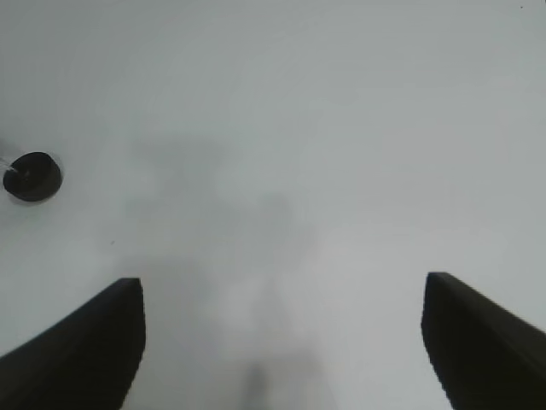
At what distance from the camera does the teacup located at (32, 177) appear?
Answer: 38.7 centimeters
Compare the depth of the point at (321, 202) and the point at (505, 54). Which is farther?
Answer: The point at (505, 54)
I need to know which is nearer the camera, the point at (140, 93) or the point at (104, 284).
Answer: The point at (104, 284)
